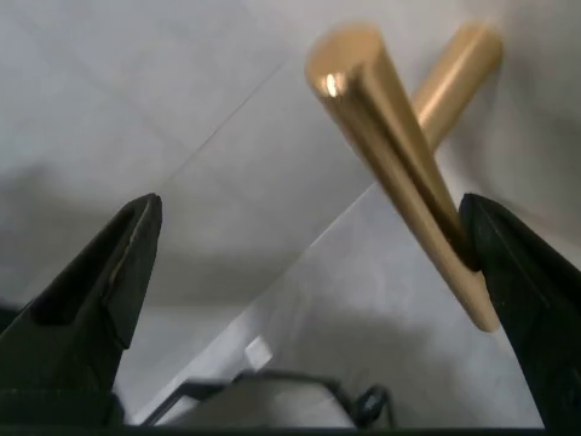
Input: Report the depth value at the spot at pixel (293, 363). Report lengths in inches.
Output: 32.2 inches
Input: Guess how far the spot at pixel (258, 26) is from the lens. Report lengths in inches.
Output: 21.6 inches
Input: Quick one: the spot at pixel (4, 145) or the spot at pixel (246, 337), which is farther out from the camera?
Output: the spot at pixel (246, 337)
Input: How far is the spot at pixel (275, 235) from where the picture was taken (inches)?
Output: 33.0 inches
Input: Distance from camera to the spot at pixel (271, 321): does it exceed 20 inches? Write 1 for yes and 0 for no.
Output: 1
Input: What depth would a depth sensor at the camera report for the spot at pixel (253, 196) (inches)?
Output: 29.1 inches
